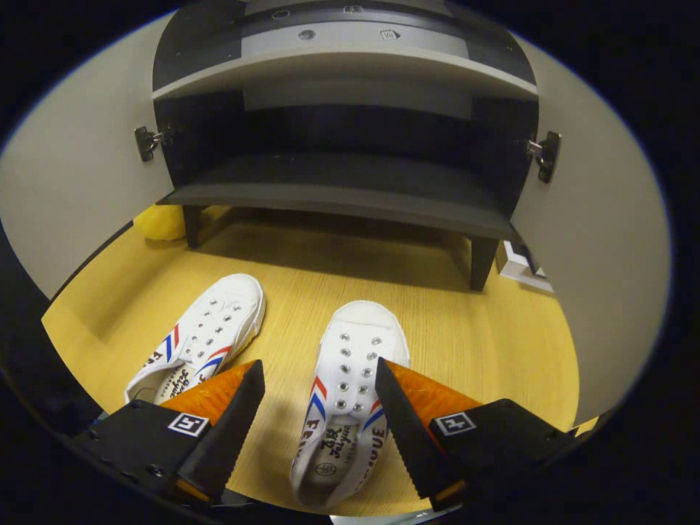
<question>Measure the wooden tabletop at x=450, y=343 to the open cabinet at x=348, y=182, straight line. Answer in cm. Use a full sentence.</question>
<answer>Measured point to point, the wooden tabletop at x=450, y=343 and the open cabinet at x=348, y=182 are 24.0 centimeters apart.</answer>
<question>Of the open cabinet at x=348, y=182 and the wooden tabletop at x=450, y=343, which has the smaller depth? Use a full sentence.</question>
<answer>In the comparison between the open cabinet at x=348, y=182 and the wooden tabletop at x=450, y=343, the closer to the camera is the wooden tabletop.</answer>
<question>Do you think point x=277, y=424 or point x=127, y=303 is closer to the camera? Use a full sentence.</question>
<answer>Checking point x=277, y=424 against point x=127, y=303, the one with less depth is point x=277, y=424.</answer>
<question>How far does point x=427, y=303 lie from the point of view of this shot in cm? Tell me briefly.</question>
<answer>In camera coordinates, point x=427, y=303 has a depth of 26.9 centimeters.</answer>
